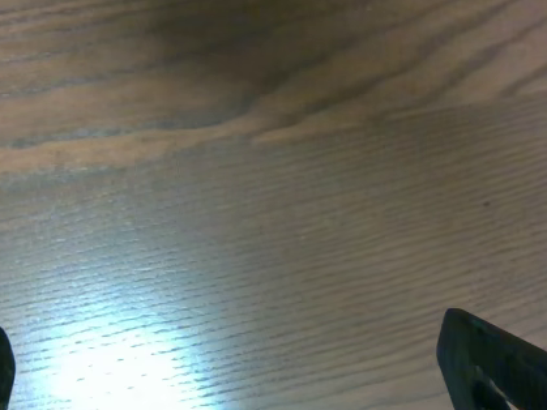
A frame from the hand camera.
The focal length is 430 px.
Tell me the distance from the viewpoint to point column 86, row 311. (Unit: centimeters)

approximately 21.7 centimeters

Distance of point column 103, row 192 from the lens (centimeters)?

approximately 21.3 centimeters

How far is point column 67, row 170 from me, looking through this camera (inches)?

approximately 8.2 inches

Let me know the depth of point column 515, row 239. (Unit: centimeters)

approximately 26.8 centimeters

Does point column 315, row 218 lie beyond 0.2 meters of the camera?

yes

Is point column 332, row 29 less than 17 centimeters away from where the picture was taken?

no

